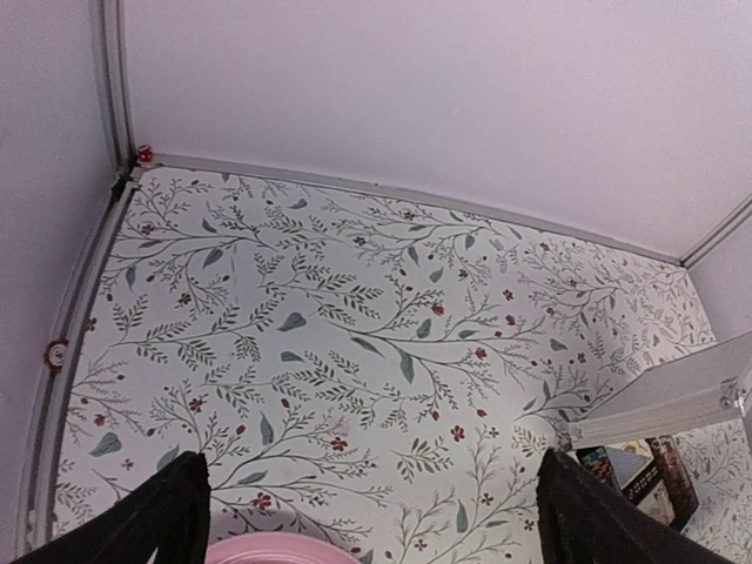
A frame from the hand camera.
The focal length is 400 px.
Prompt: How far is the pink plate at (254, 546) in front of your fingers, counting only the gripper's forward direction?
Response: Still 8.2 centimeters.

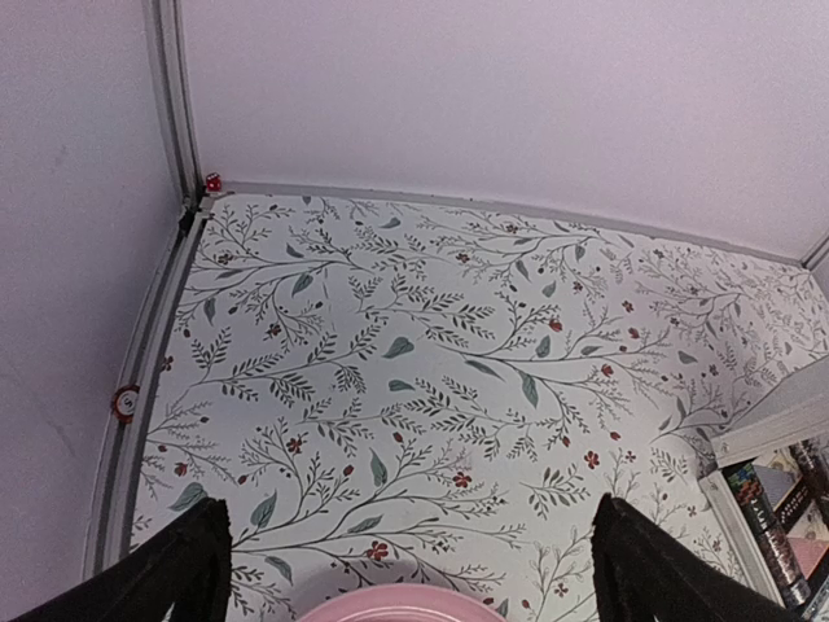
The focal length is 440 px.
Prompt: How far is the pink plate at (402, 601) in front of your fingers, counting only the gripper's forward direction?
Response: Still 8.3 centimeters.

